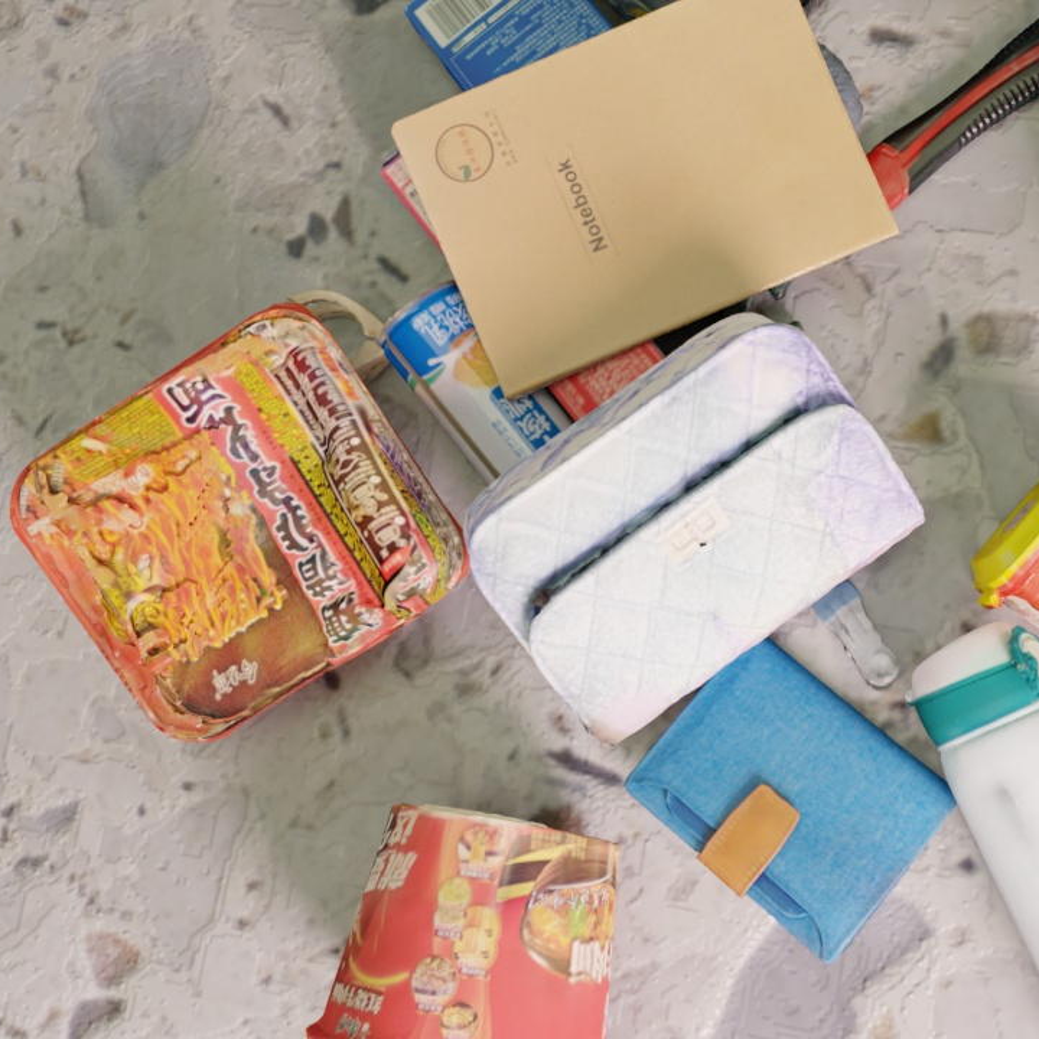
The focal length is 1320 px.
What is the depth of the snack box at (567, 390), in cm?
68.8
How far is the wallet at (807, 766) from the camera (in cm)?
64.1
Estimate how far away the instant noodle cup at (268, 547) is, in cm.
66.4
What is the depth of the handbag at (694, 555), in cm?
61.8
